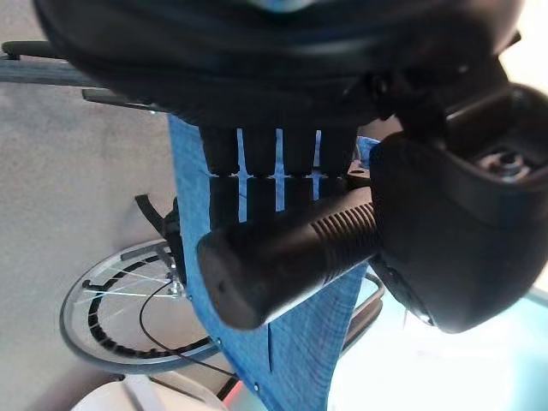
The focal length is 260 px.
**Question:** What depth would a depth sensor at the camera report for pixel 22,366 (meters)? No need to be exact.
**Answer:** 0.70 m.

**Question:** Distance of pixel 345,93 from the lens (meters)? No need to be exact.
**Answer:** 0.06 m.

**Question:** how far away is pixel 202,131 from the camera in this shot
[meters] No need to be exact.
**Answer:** 0.10 m.

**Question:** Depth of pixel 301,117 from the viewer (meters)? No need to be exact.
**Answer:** 0.07 m.

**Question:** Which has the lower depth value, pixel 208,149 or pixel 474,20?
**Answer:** Pixel 474,20.

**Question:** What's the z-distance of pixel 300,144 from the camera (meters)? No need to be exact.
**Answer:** 0.11 m.

